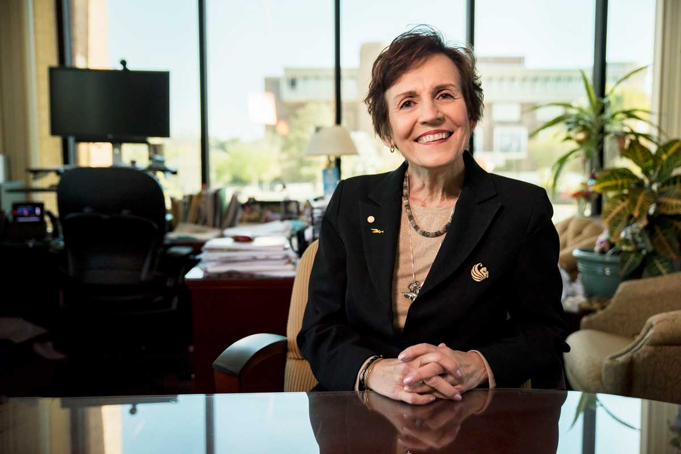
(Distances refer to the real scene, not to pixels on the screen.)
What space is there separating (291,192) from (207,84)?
52.2 inches

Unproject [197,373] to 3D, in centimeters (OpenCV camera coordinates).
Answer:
(-56, 57, 241)

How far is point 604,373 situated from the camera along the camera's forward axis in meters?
2.16

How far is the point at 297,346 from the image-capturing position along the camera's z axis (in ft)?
5.57

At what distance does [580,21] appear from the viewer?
20.6 ft

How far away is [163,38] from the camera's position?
5.99m

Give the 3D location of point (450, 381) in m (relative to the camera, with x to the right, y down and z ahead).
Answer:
(0.22, 0.32, 1.26)

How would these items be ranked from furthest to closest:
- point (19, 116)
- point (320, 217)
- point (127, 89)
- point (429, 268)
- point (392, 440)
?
1. point (19, 116)
2. point (127, 89)
3. point (320, 217)
4. point (429, 268)
5. point (392, 440)

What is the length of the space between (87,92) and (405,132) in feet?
11.0

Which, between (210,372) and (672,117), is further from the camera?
(672,117)

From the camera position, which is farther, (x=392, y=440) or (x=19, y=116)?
(x=19, y=116)

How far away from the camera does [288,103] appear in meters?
6.23

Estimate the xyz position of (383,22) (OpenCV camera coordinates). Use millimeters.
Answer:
(426, -2027, 6148)

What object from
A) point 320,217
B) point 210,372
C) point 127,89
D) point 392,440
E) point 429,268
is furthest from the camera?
point 127,89

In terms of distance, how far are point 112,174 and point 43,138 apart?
10.1 feet

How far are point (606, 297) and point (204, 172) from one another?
4.04 meters

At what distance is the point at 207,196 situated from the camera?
4.59 m

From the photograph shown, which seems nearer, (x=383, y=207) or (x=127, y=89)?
(x=383, y=207)

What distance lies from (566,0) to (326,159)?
2924mm

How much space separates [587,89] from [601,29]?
0.94 meters

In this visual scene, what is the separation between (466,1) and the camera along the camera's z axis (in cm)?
622

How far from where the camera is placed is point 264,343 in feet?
5.54

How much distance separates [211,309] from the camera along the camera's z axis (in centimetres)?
241
